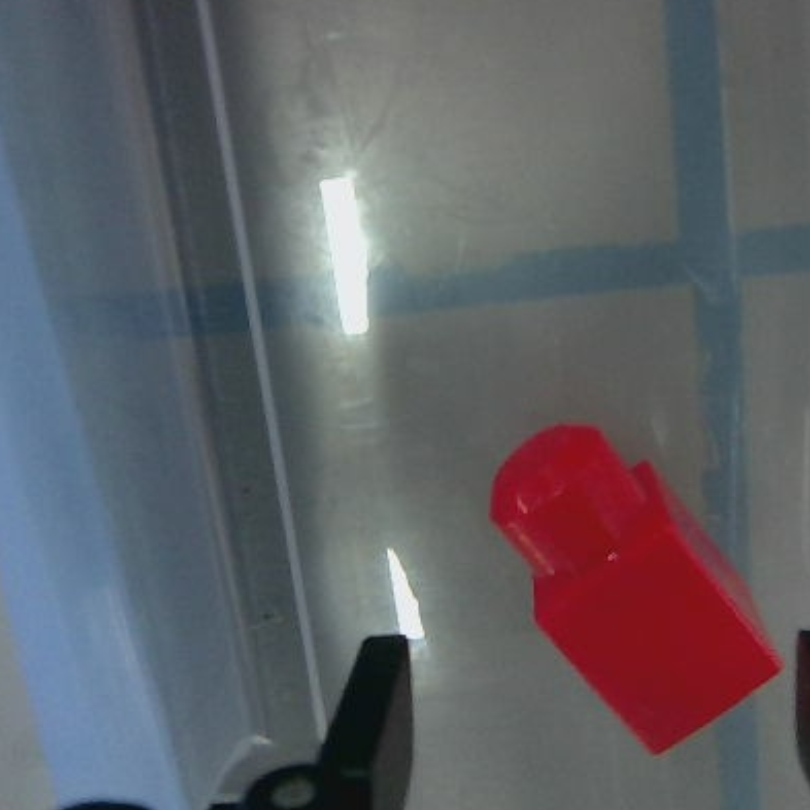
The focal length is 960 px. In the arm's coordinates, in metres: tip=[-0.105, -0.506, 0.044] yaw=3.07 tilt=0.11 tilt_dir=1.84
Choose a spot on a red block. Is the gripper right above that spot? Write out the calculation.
Red block: at (637, 592)
Spot straight below the gripper: (592, 634)
Gap right in the image ≈ 0.008 m
Gap up in the image ≈ 0.008 m
Image right, in the arm's axes = (cos(yaw), sin(yaw)) = (cos(3.07), sin(3.07)) = (-0.997, 0.072)
Image up, in the arm's axes = (-sin(yaw), cos(yaw)) = (-0.072, -0.997)
Move = gap right · image right + gap up · image up = 0.008 · (-0.997, 0.072) + 0.008 · (-0.072, -0.997) = (-0.009, -0.007) m
Target = tip + move = (-0.105, -0.506) + (-0.009, -0.007) = (-0.114, -0.513) m
Length of the move = √((-0.009)² + (-0.007)²) = 0.011 m
Lined up (within 0.02 m)? 0.011 < 0.02, so yes
